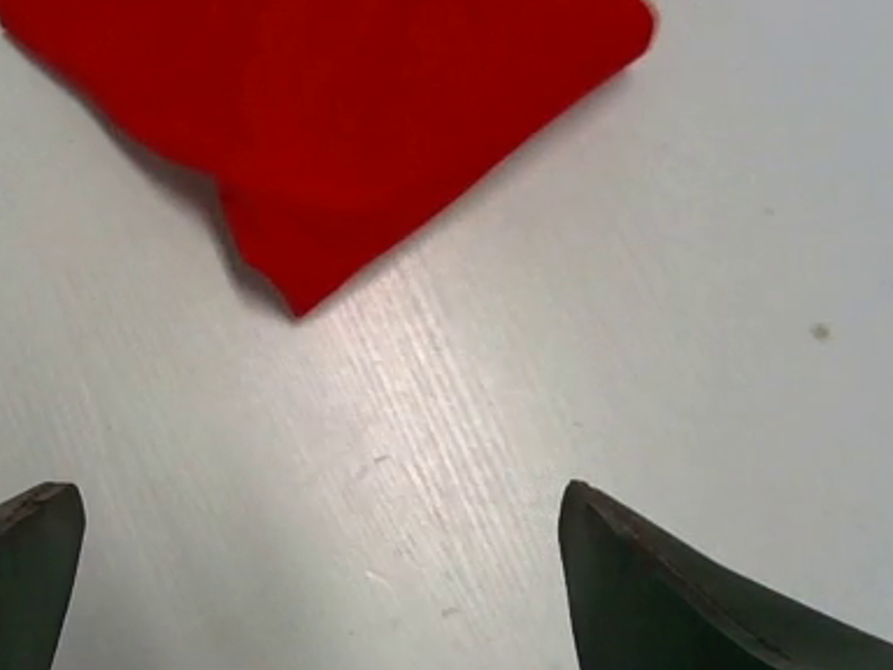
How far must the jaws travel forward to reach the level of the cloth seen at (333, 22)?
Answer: 243 mm.
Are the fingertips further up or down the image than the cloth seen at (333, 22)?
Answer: Down.
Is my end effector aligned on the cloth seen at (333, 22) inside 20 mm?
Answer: No.
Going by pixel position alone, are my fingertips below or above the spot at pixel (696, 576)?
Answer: Above.
